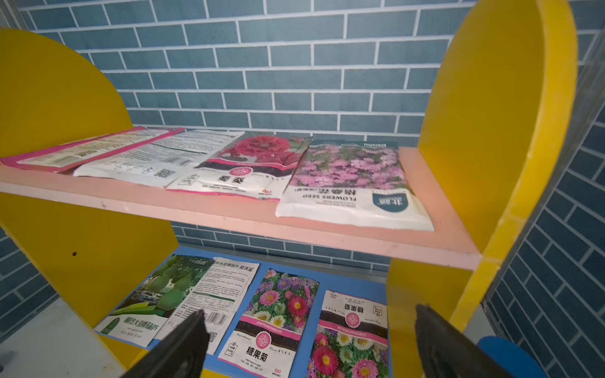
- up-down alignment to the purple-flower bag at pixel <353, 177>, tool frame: Up 0.9 centimetres.
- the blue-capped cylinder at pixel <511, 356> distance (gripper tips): 34.3 centimetres.
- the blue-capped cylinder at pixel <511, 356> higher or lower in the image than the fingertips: Lower.
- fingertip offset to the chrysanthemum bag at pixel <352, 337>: Right 7.5 centimetres / down 26.4 centimetres / forward 15.5 centimetres.
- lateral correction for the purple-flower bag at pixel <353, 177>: Right.
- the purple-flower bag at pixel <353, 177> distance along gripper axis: 13.4 centimetres.
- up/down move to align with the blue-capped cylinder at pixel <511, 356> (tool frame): Down 20.2 centimetres.
